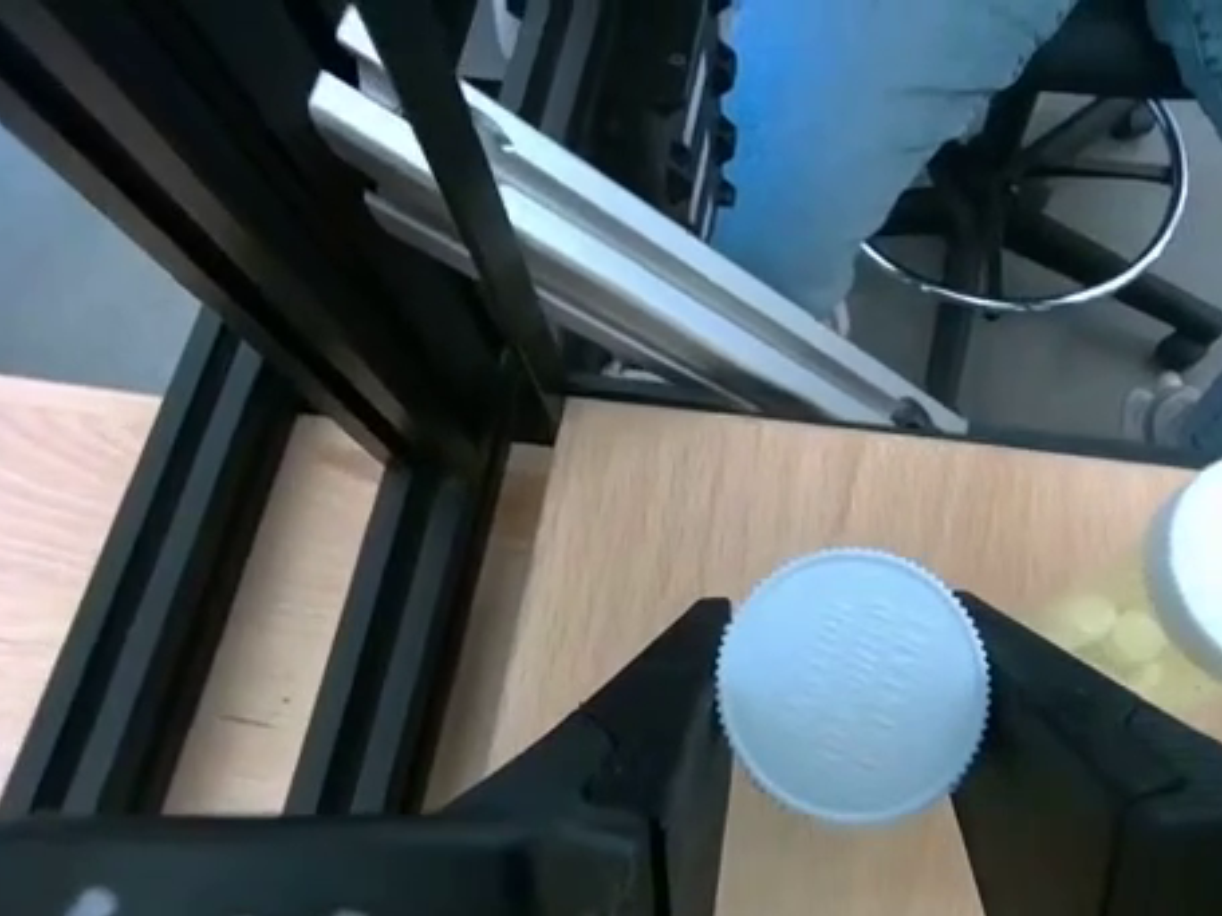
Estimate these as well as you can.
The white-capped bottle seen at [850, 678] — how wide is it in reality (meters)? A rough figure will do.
0.03 m
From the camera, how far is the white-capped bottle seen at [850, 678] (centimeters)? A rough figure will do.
8 cm
